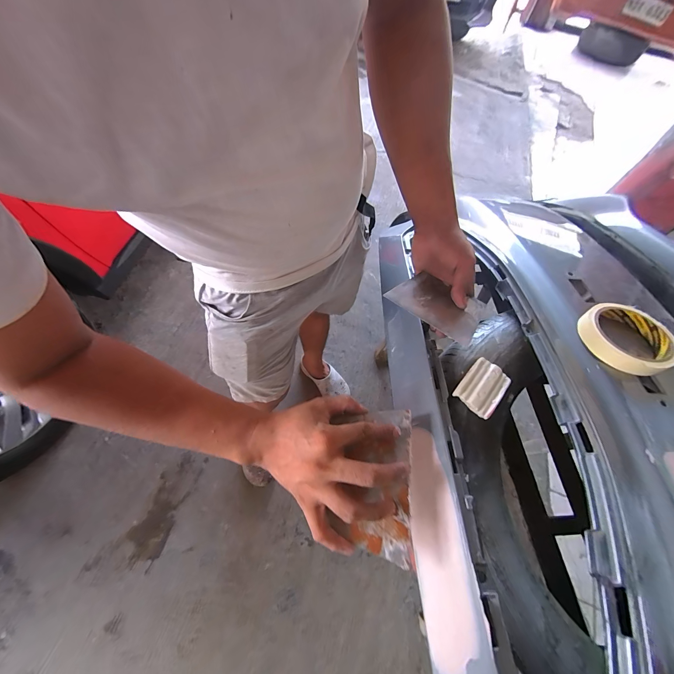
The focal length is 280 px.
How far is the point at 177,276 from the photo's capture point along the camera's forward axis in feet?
4.861

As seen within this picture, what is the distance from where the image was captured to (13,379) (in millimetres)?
238

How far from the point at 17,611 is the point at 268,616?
766 mm

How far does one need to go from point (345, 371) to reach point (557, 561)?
0.925 m

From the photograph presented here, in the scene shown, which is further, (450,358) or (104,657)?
(104,657)

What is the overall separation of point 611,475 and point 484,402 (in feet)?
0.413

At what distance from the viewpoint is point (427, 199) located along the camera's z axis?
36.5 centimetres

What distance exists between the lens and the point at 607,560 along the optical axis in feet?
0.856

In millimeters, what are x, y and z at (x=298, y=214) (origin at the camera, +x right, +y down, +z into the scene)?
(-41, -130, 303)

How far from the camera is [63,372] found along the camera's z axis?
0.257 meters

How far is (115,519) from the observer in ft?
3.253

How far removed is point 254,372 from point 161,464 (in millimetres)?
838

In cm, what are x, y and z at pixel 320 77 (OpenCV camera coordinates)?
(-1.3, -21.0, 23.1)

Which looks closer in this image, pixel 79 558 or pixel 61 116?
pixel 61 116

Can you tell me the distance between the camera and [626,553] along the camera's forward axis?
0.255 metres

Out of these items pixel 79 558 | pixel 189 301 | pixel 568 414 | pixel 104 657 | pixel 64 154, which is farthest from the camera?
pixel 189 301

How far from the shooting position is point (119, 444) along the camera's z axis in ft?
3.536

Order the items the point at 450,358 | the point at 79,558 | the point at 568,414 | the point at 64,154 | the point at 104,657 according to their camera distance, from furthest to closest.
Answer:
the point at 79,558 > the point at 104,657 > the point at 450,358 > the point at 568,414 > the point at 64,154

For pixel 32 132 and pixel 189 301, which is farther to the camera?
pixel 189 301

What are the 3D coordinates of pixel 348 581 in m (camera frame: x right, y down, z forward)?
(0.037, 0.805, 0.940)

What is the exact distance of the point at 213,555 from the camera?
967mm

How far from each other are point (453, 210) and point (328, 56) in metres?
0.221

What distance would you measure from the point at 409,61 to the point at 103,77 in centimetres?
29.4
